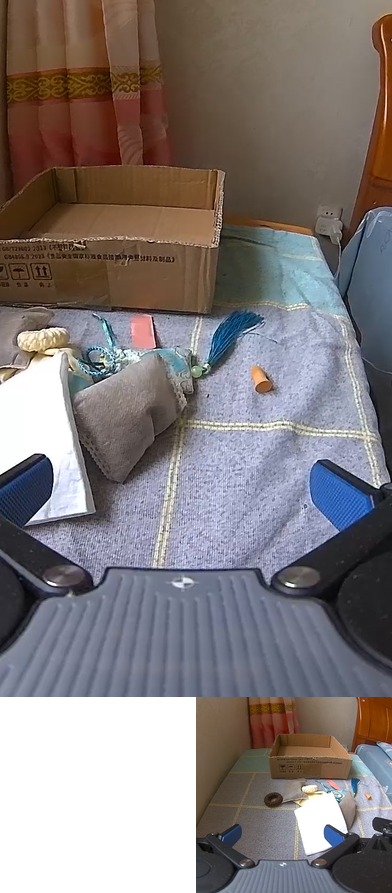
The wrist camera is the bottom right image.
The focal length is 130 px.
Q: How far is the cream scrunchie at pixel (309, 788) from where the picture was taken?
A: In camera coordinates, the cream scrunchie at pixel (309, 788) has a depth of 30.4 cm.
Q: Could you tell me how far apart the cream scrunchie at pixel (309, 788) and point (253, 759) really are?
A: The straight-line distance between the cream scrunchie at pixel (309, 788) and point (253, 759) is 30.6 cm.
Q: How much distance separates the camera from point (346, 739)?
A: From where the picture was taken, point (346, 739) is about 119.5 cm away.
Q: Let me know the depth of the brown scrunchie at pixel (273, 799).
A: The range from the camera to the brown scrunchie at pixel (273, 799) is 32.6 cm.
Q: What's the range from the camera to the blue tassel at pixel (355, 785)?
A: The blue tassel at pixel (355, 785) is at a depth of 36.5 cm.
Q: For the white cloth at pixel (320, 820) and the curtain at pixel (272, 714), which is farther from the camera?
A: Between the white cloth at pixel (320, 820) and the curtain at pixel (272, 714), the object deeper in the scene is the curtain.
